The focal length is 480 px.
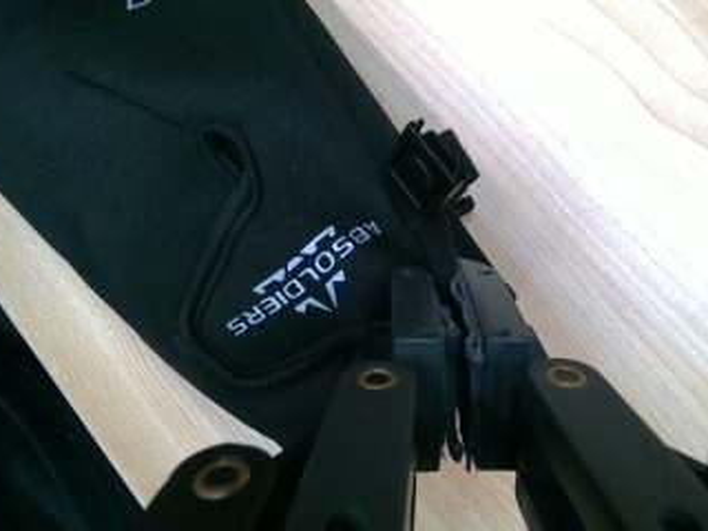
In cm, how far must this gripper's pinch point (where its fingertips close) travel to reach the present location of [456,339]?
2.6

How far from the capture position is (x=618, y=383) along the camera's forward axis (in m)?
0.149

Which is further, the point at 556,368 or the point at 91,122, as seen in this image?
the point at 91,122

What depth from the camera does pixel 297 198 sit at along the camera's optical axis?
12.7cm

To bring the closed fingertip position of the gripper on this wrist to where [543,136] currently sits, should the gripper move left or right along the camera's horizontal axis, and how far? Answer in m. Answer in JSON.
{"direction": "right", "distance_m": 0.045}

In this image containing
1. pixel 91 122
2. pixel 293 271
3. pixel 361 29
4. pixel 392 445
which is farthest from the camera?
pixel 361 29

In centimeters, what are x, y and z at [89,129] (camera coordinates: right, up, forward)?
(-7.7, 4.0, 14.7)

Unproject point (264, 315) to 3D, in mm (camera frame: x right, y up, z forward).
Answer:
(-23, -13, 127)

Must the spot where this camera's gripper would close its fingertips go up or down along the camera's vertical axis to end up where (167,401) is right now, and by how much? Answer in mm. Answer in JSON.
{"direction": "down", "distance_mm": 39}

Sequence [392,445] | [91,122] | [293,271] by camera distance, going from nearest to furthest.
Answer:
[392,445] → [293,271] → [91,122]

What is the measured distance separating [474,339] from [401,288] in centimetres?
2.0

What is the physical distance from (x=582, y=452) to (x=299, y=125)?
0.344 feet

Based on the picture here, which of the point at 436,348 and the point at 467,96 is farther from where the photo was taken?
the point at 467,96

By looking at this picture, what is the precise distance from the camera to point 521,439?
0.075m

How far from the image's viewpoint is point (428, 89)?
0.167 meters

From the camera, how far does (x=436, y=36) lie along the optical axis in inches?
6.60

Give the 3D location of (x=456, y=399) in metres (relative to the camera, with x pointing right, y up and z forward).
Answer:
(0.019, -0.024, 0.085)

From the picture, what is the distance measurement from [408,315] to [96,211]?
0.106 metres

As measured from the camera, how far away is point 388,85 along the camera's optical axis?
0.169 metres

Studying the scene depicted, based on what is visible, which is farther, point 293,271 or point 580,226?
point 580,226

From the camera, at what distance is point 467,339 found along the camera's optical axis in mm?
83

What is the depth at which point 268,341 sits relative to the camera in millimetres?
129

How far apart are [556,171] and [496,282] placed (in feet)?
0.269

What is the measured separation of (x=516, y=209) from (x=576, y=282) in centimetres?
3.1

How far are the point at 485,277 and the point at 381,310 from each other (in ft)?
0.103

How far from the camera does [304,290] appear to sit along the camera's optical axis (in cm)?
12.4

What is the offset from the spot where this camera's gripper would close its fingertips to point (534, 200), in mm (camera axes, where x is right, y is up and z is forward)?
(42, 31, 47)
